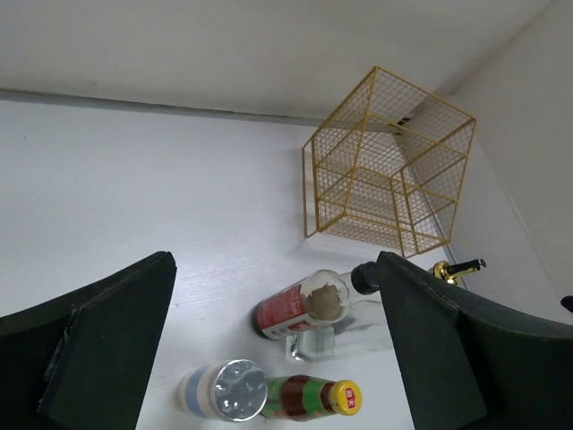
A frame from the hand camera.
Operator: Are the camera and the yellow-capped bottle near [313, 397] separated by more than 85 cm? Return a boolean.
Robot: false
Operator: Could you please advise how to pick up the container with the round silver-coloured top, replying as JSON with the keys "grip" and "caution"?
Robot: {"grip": "Close the fingers gently around its sides, below the top", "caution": "Avoid knocking the items next to it"}
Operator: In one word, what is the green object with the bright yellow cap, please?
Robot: Bottle
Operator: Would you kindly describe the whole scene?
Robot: Several containers are gathered on a pale surface, including one with a red label, one with a silver-coloured top and a green one with a yellow cap. A gold-coloured wire mesh basket sits behind them near the corner of two pale walls. Two dark gripper fingers reach in from the lower left and lower right.
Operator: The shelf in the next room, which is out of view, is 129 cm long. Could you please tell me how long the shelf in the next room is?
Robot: The shelf in the next room is 129 cm long.
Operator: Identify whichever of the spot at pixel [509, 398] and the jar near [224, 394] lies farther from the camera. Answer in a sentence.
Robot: The jar near [224, 394] is farther.
